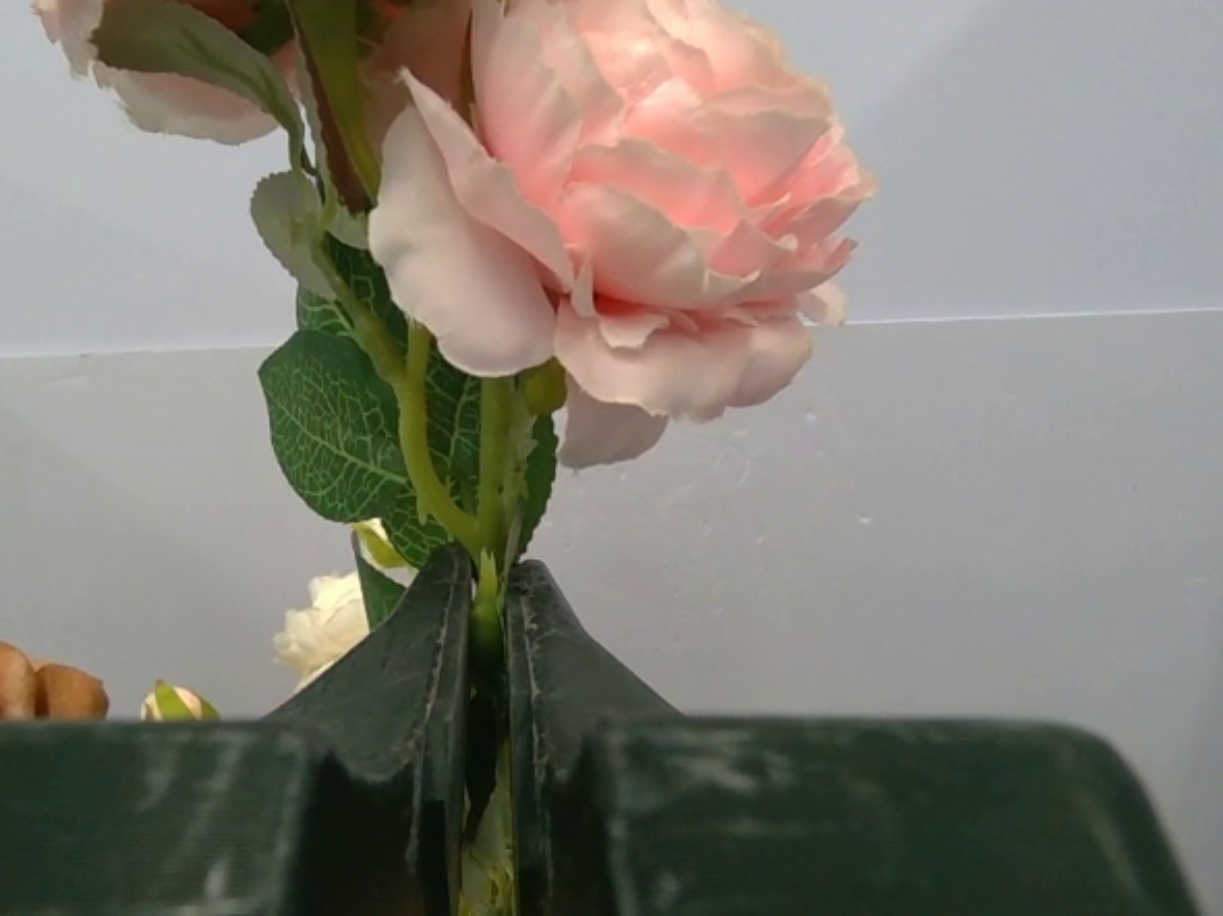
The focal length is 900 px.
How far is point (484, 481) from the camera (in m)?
0.124
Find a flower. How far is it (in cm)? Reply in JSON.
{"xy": [633, 202], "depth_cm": 9.0}
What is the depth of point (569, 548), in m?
0.527
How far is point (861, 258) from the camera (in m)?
0.471
